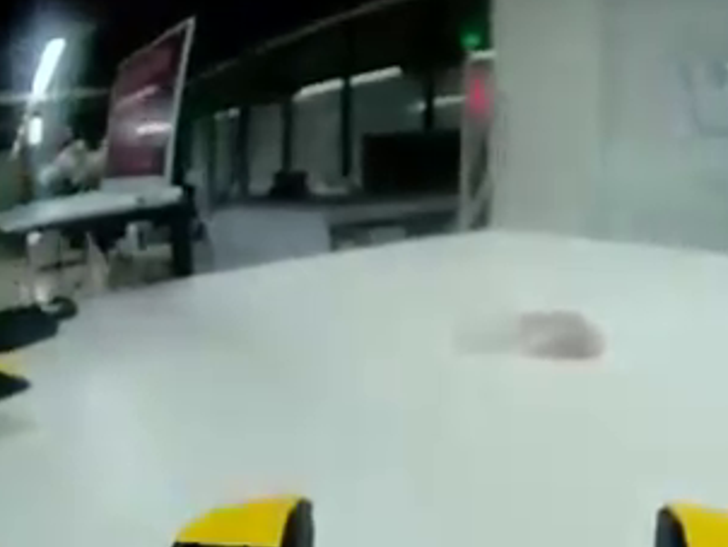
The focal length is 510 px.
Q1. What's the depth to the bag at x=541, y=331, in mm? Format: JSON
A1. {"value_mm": 472}

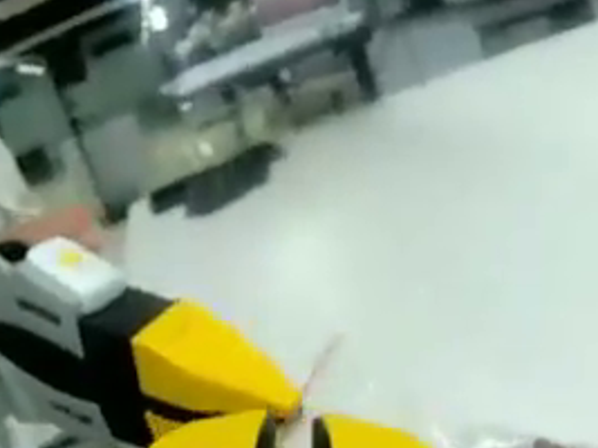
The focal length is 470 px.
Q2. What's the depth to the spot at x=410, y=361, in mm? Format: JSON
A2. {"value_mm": 205}

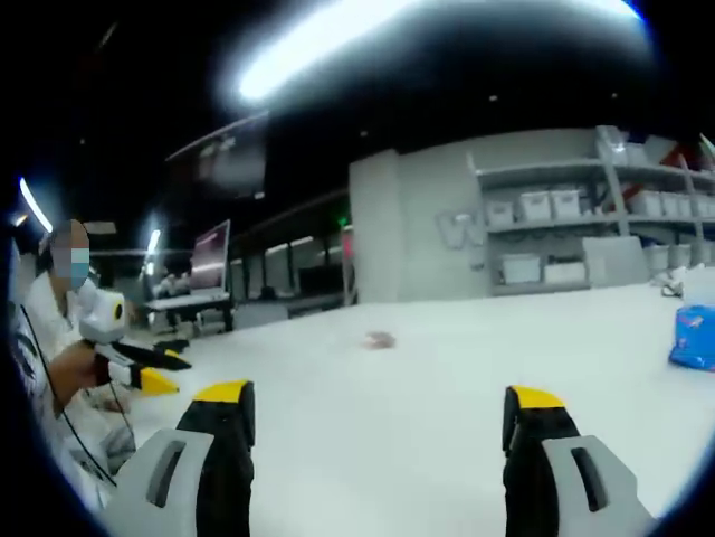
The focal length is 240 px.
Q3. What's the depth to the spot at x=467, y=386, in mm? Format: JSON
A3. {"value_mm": 253}

